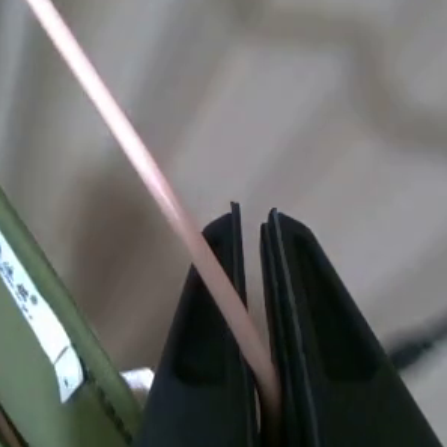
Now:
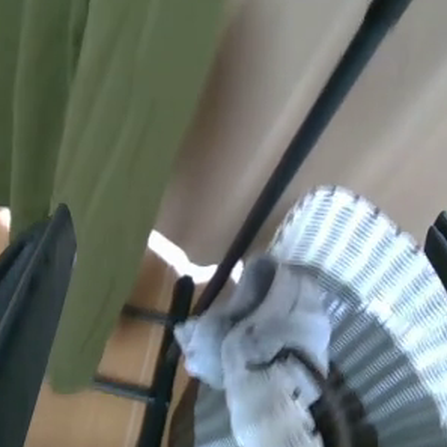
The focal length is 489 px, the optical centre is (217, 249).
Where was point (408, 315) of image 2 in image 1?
out of view
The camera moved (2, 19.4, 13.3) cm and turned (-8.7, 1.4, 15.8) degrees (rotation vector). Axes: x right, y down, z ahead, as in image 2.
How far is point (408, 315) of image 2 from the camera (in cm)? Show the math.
Same point in image 1: out of view, so can't triangulate
Estimated depth ≈ 74.7 cm
